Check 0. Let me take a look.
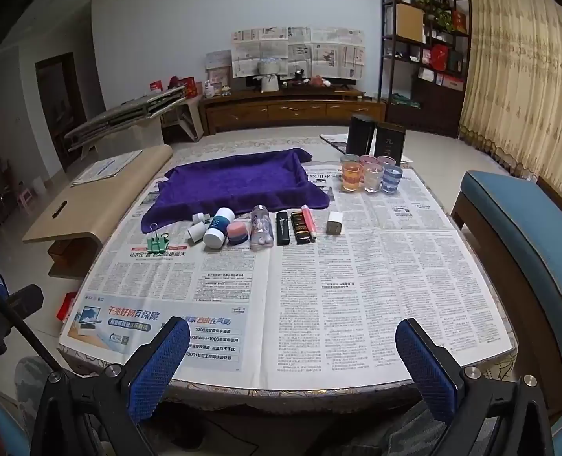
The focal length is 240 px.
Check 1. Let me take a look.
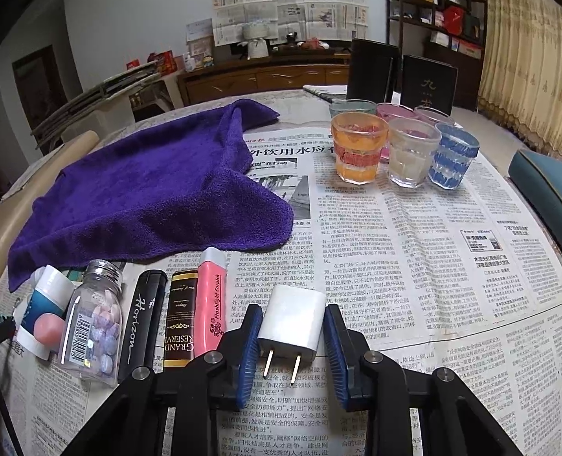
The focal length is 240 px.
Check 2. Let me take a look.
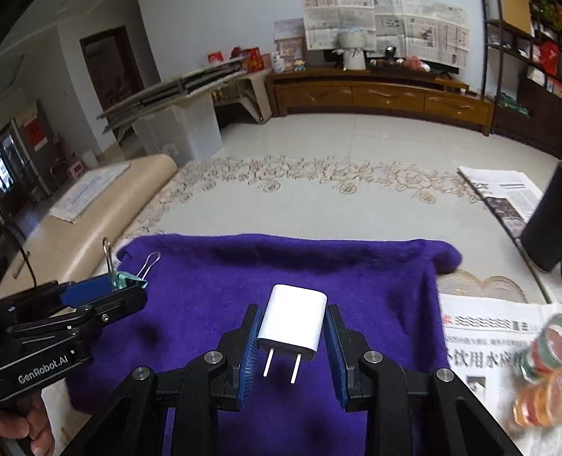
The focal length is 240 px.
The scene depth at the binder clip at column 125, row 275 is 14.7 cm.
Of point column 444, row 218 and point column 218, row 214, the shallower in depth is point column 444, row 218.
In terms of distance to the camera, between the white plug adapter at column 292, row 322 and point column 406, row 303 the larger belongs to point column 406, row 303.
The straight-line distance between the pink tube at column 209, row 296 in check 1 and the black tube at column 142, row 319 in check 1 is 4.7 cm.
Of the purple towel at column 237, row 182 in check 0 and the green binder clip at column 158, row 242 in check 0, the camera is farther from the purple towel.
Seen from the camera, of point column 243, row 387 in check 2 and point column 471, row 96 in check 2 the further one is point column 471, row 96 in check 2.
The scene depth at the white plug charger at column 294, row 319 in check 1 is 9.9 cm.
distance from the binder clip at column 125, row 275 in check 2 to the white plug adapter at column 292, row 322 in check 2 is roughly 12.8 cm
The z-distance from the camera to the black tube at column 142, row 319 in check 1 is 12.1 cm.
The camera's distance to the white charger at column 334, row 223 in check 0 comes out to 40.9 cm.
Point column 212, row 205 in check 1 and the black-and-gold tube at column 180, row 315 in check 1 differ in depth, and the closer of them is the black-and-gold tube at column 180, row 315 in check 1.
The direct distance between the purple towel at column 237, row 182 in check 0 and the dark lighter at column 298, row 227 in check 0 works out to 22.6 cm.
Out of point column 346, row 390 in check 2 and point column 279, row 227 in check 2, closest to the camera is point column 346, row 390 in check 2.
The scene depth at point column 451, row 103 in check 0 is 198.4 cm.
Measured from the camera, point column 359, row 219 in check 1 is 17.3 cm away.
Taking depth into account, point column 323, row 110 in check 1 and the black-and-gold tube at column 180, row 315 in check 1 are 34.9 cm apart.
